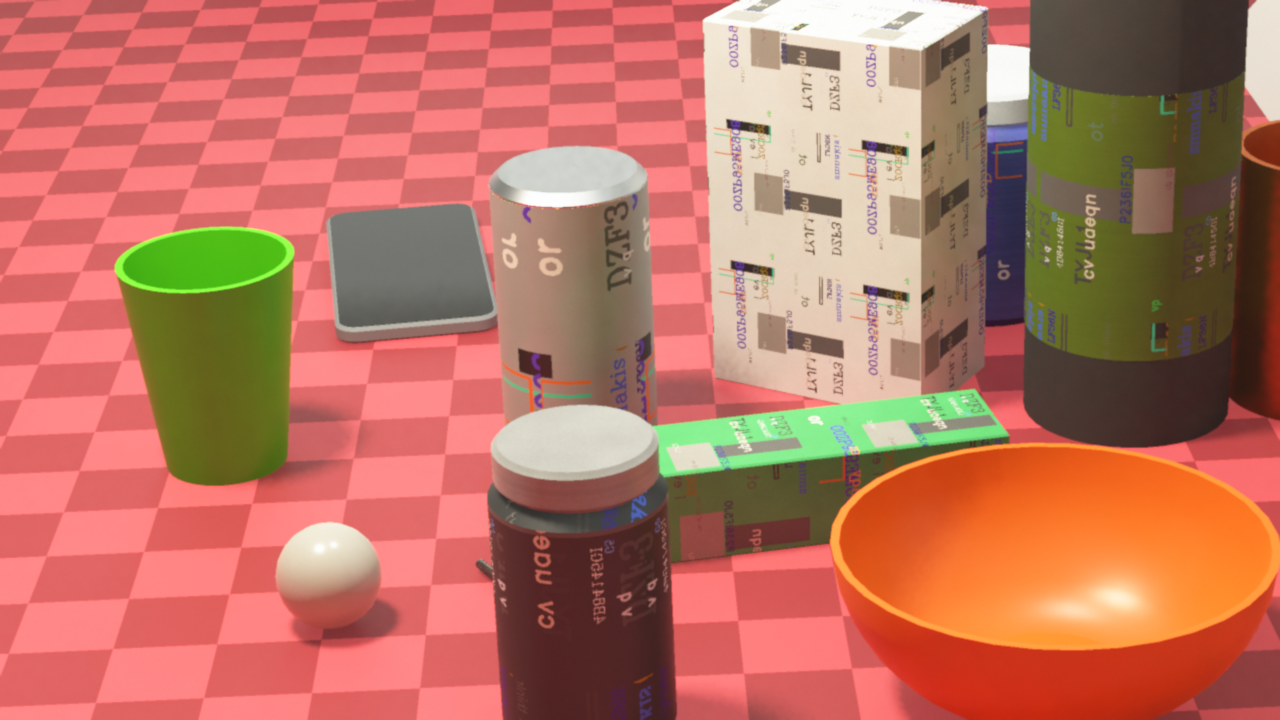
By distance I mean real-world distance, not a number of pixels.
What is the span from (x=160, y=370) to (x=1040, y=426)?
0.373 meters

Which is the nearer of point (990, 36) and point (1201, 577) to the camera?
point (1201, 577)

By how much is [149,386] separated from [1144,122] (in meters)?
0.423

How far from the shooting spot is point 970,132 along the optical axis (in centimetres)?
116.4

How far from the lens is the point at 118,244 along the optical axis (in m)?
1.412

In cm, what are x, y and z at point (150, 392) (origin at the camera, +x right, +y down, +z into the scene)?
(-20.5, 1.4, 113.8)

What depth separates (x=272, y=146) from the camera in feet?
5.073

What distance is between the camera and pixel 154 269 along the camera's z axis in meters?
1.154

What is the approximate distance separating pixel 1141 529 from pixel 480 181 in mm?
570

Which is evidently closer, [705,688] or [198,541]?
[705,688]

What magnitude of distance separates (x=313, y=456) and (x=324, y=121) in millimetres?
456

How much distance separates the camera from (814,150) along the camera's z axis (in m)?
1.152

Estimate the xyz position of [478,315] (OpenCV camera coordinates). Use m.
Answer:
(-0.076, -0.021, 1.283)

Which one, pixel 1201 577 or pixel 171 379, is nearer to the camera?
pixel 1201 577

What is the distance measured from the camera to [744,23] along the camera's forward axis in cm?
114.9

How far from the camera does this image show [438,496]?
112.7 centimetres

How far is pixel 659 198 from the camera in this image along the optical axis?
144.2 centimetres

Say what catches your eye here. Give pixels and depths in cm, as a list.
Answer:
- phone (409, 273): 133.6 cm
- jar (582, 567): 89.4 cm
